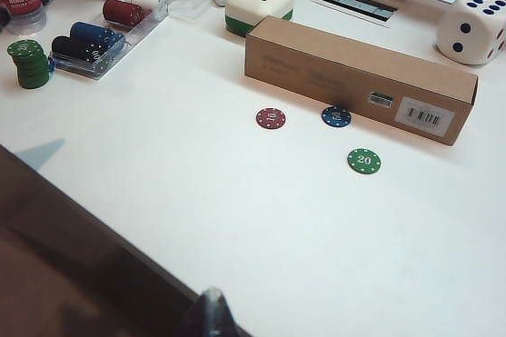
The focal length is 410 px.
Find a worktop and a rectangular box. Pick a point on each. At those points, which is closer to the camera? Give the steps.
Worktop: at (228, 220), depth ≈ 42.8 cm
Rectangular box: at (361, 78), depth ≈ 51.5 cm
Depths: 42.8 < 51.5
Closer to the camera: worktop
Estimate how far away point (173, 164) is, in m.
0.479
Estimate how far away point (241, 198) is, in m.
0.449
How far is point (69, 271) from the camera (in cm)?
110.3
